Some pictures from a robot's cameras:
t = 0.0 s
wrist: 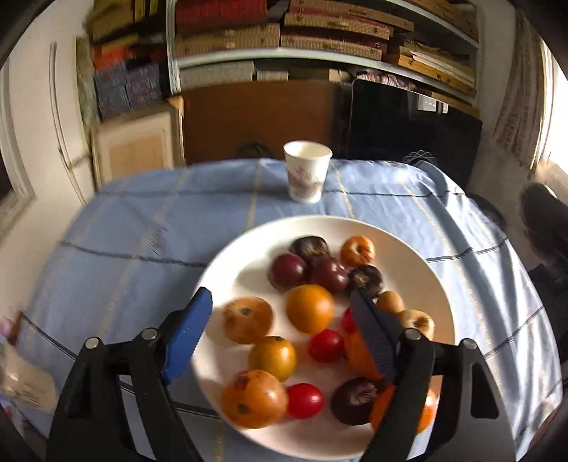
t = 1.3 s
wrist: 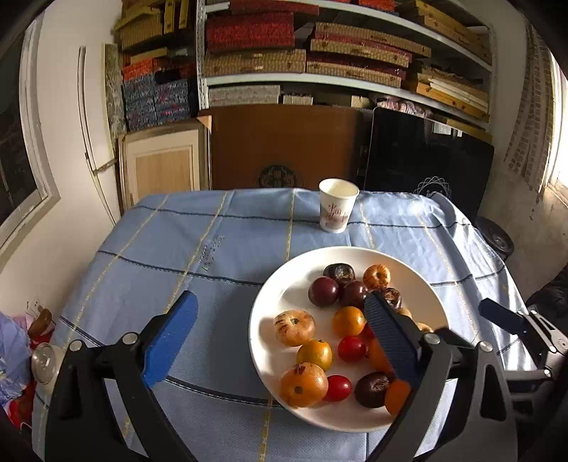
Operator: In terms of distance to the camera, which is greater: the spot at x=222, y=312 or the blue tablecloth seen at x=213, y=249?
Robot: The blue tablecloth seen at x=213, y=249.
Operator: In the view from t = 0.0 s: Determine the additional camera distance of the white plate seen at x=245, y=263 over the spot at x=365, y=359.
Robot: ~97 mm.
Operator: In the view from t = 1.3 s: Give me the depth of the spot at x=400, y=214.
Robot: ~464 mm.
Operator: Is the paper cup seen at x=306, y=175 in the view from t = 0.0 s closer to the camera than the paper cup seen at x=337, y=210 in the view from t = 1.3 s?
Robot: Yes.
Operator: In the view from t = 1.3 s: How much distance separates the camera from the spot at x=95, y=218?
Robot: ~1002 mm.
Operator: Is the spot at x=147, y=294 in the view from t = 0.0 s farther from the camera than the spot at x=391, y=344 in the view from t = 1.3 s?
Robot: Yes.
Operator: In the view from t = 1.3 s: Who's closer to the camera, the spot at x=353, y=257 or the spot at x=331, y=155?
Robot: The spot at x=353, y=257.
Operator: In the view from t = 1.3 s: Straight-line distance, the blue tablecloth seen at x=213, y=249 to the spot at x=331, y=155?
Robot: ~974 mm.
